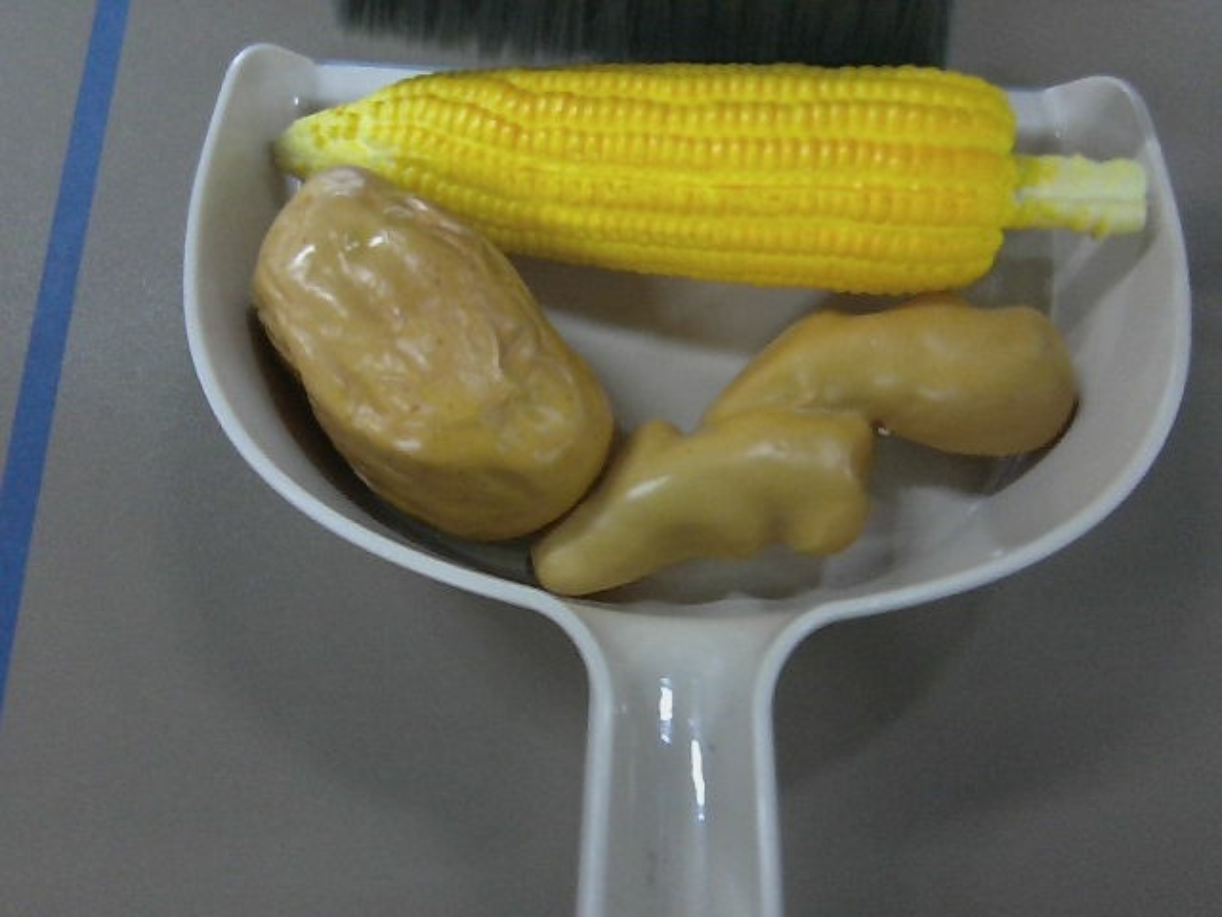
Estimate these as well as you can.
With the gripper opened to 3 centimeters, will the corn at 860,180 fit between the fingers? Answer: No.
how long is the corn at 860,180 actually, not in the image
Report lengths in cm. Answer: 21.1 centimeters.
